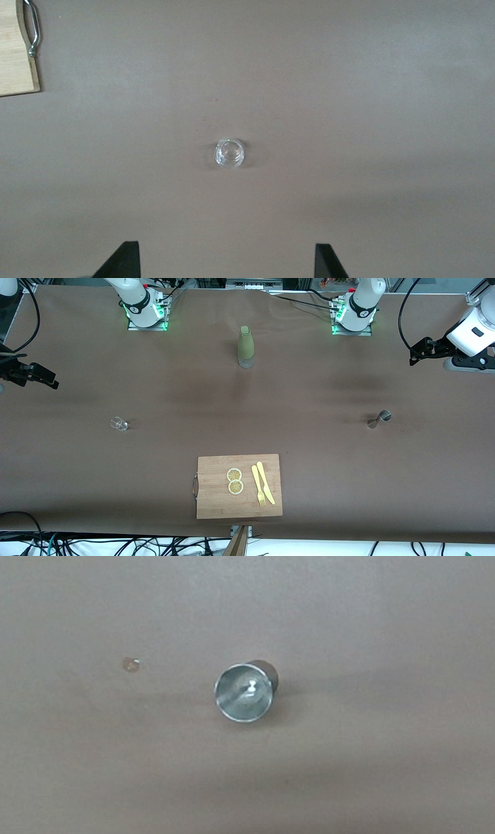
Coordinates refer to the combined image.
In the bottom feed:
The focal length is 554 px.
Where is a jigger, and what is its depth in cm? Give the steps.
Pixel: (247, 692)
Edges: (245, 663), (245, 723)
Size in pixels = 723 - 663 = 60 px
Real size: about 5.0 cm
Distance from the camera = focal length * real size / size in pixels = 554 * 5.0 / 60 = 46.2 cm
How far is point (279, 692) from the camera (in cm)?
56.8
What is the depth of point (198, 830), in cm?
59.6
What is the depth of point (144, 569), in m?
0.55
